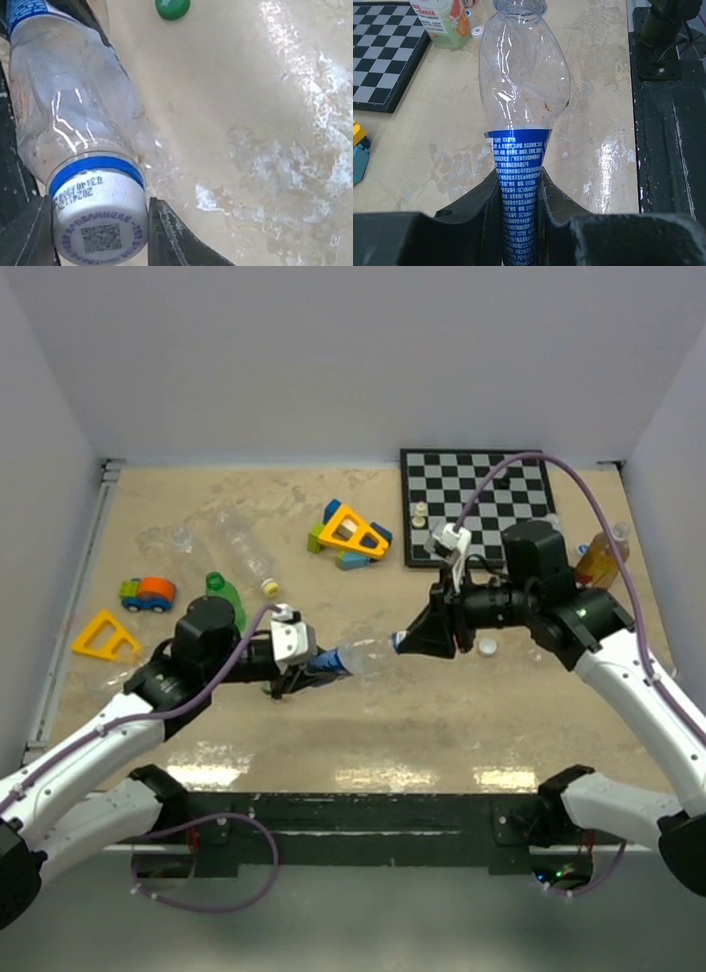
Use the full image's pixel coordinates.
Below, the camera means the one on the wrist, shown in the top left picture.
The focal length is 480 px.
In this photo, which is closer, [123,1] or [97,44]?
[97,44]

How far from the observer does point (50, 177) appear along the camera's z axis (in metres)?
0.147

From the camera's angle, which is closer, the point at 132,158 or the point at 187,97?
the point at 132,158

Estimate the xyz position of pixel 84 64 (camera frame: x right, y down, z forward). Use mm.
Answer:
(-34, -25, 174)

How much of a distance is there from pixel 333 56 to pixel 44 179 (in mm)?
296

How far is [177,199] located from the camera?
1.298ft

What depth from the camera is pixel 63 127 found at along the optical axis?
151 mm

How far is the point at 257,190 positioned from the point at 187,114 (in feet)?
0.280

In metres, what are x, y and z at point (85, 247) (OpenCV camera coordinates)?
(-0.026, 0.033, 0.137)

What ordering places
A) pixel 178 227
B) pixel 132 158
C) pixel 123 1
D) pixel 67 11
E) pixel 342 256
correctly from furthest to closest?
1. pixel 123 1
2. pixel 342 256
3. pixel 67 11
4. pixel 132 158
5. pixel 178 227

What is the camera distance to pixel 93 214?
0.428 feet

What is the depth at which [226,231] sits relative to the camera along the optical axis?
0.379m

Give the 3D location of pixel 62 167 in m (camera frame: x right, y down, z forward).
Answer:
(-0.034, 0.010, 0.143)

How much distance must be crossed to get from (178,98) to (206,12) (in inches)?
3.15

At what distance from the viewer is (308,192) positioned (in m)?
0.370

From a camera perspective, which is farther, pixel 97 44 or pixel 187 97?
pixel 187 97

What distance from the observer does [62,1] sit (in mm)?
215

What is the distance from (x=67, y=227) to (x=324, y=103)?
0.962 ft

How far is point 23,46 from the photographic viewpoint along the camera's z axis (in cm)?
18.0

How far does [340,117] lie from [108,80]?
247mm

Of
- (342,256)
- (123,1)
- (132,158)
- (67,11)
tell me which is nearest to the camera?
(132,158)

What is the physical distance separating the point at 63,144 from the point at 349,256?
27.0cm

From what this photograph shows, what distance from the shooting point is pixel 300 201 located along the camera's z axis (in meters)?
0.370
